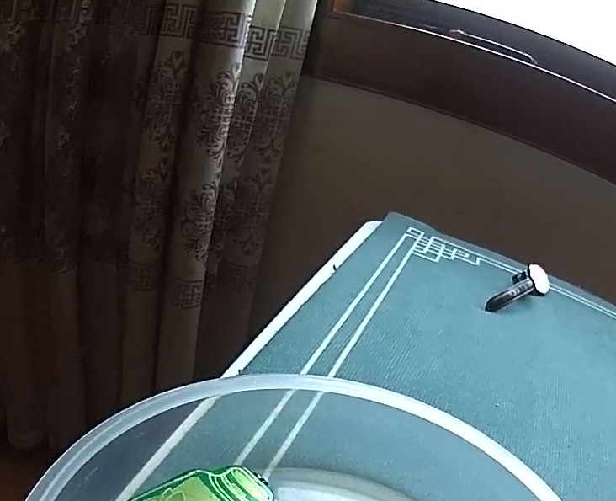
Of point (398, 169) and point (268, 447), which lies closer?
point (268, 447)

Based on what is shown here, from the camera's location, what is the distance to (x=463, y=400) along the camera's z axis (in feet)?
0.99

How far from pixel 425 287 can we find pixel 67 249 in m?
0.61

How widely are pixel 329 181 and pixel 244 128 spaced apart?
0.529 ft

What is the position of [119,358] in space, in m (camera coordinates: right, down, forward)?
(-0.348, 0.187, 0.897)

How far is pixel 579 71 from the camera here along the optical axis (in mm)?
710

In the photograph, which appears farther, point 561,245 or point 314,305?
point 561,245

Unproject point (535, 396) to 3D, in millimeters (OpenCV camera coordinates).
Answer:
(158, 94, 323)

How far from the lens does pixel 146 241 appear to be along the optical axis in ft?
2.59

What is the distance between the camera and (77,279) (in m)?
0.83

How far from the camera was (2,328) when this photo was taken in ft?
2.72

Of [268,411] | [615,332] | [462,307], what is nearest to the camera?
[268,411]

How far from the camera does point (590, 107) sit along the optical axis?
644 millimetres

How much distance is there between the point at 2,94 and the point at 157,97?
0.830 feet

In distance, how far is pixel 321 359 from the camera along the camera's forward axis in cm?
31.1

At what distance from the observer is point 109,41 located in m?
0.70

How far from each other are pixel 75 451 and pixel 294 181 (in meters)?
0.71

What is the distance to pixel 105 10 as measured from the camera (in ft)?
2.24

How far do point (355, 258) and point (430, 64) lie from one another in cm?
41.0

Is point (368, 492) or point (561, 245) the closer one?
point (368, 492)

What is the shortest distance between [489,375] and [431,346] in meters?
0.05

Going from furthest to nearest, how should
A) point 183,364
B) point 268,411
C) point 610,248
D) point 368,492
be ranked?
point 183,364 > point 610,248 > point 268,411 > point 368,492

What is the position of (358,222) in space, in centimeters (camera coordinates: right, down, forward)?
(8.0, -4.5, 82.6)
